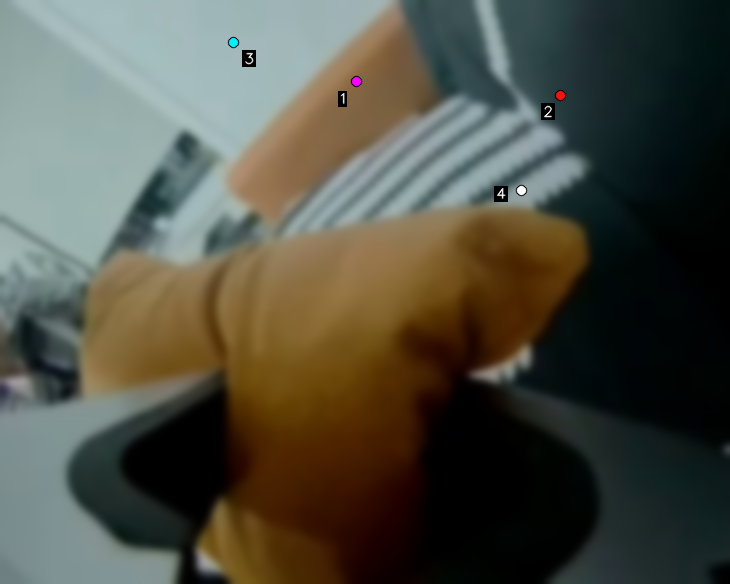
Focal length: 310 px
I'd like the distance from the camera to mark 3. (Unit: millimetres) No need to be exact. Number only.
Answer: 905
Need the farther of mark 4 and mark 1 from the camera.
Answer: mark 1
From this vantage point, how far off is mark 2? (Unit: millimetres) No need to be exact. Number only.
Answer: 240
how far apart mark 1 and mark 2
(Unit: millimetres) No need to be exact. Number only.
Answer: 345
